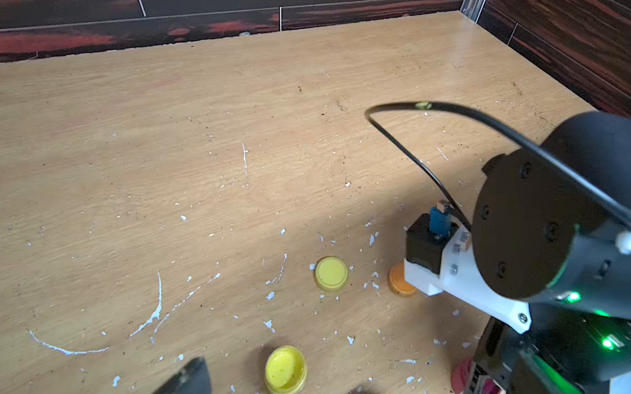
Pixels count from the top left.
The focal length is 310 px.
point (326,1) to the open yellow jar at pixel (285,370) depth separation:
36.9 cm
point (280,32) distance to camera:
61.6 cm
closest to lens, the yellow lid at pixel (331,273) or point (124,30):
The yellow lid at pixel (331,273)
